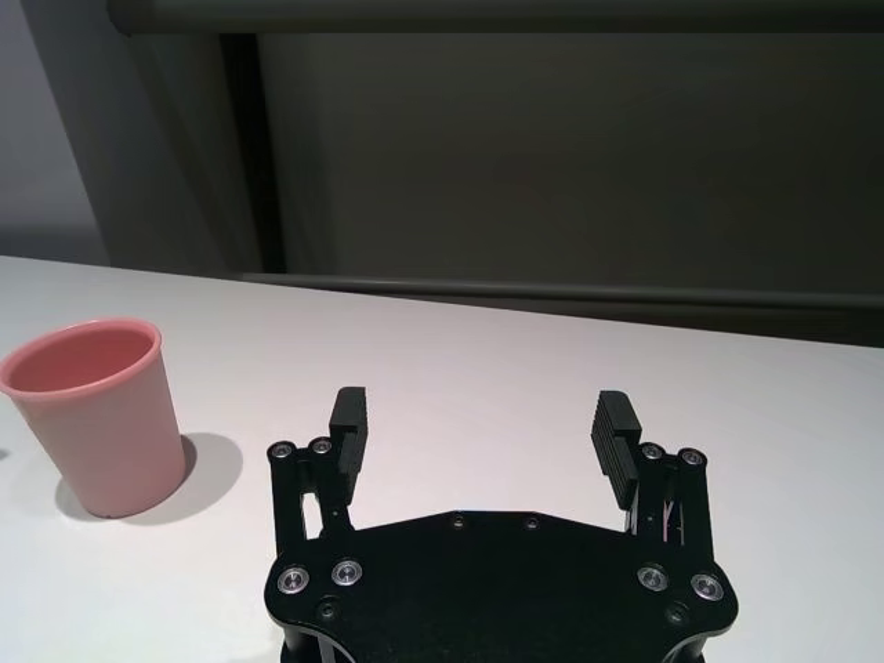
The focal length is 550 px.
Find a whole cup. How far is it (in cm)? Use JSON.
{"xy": [95, 416], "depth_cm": 23.7}
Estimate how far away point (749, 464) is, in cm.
30.6
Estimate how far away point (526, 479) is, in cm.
29.7
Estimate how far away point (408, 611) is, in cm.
9.7
